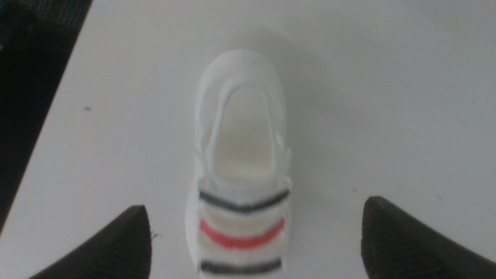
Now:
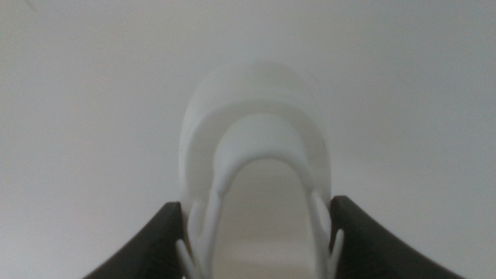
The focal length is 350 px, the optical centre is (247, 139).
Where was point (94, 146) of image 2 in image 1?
hidden
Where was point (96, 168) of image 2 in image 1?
hidden
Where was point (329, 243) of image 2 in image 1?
on the gripper
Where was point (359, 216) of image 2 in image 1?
on the gripper
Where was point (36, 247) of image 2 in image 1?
out of view
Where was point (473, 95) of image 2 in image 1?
out of view
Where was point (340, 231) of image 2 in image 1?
on the gripper
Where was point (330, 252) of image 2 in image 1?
on the gripper
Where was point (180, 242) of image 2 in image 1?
on the gripper
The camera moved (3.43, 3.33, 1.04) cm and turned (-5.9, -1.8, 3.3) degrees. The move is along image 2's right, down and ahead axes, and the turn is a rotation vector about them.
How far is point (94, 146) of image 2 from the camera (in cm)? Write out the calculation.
In image 1: hidden, so can't triangulate
Estimated depth ≈ 19.5 cm
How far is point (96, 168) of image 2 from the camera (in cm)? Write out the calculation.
In image 1: hidden, so can't triangulate
Estimated depth ≈ 19.8 cm
